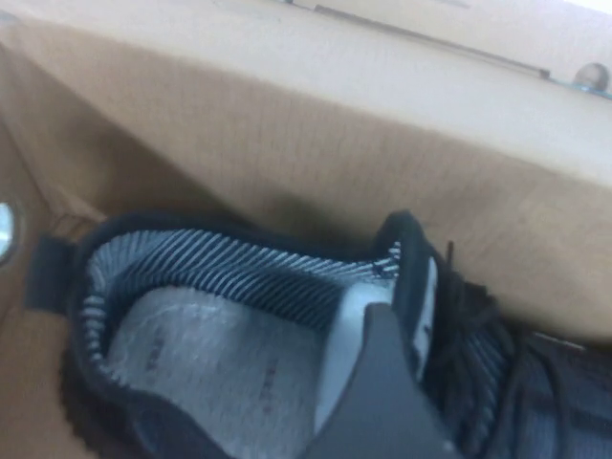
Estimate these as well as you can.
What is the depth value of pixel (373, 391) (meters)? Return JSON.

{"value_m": 0.082}

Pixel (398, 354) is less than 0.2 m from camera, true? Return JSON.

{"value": true}

